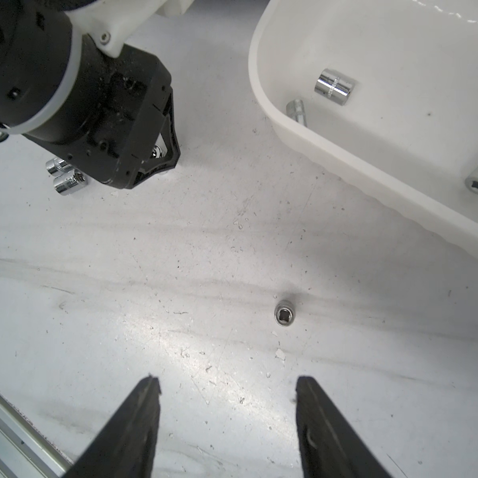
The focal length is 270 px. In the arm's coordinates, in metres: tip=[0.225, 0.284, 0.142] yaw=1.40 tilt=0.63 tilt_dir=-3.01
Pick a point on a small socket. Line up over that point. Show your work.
Small socket: at (285, 316)
Going straight down, the gripper lands at: (262, 327)
Offset right in the picture ≈ 0.018 m
Offset up in the picture ≈ 0.012 m
Picture right, in the arm's axes = (cos(yaw), sin(yaw)) = (cos(1.40), sin(1.40)) = (0.170, 0.985)
Picture up, in the arm's axes = (-sin(yaw), cos(yaw)) = (-0.985, 0.170)
Move = offset right × picture right + offset up × picture up = 0.018 × (0.170, 0.985) + 0.012 × (-0.985, 0.170) = (-0.009, 0.020) m
Target = tip + move = (0.225, 0.284) + (-0.009, 0.020) = (0.216, 0.304) m
Length of the move = √((-0.009)² + 0.020²) = 0.022 m
Lined up already (within 0.02 m)? 0.022 ≥ 0.02, so no
